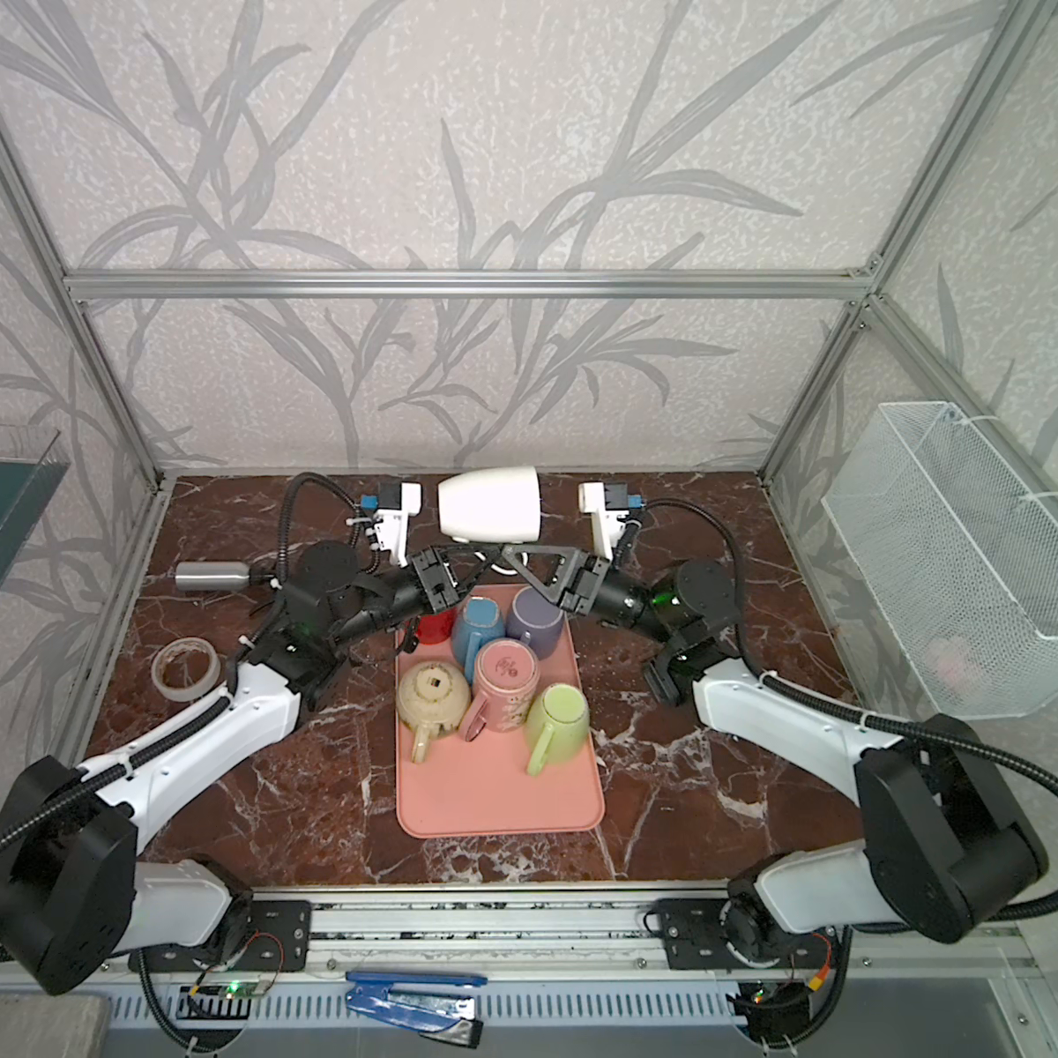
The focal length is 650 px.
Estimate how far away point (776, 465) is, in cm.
124.2
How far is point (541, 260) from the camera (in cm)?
96.6
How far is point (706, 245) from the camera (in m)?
0.950
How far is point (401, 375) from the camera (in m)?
1.121
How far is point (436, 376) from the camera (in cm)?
112.6
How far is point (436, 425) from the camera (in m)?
1.205
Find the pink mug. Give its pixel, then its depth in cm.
(506, 666), 85.6 cm
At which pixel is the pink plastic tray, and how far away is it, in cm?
(561, 667), 98.2 cm
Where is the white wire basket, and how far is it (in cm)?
(951, 596), 81.7 cm
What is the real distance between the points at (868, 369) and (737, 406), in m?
0.208
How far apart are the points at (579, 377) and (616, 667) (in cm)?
49.9
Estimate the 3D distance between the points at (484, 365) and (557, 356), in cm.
12.4
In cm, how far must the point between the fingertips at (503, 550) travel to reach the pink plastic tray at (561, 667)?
35.3
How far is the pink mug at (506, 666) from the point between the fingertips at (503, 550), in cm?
21.8
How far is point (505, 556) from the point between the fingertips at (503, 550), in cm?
1.1
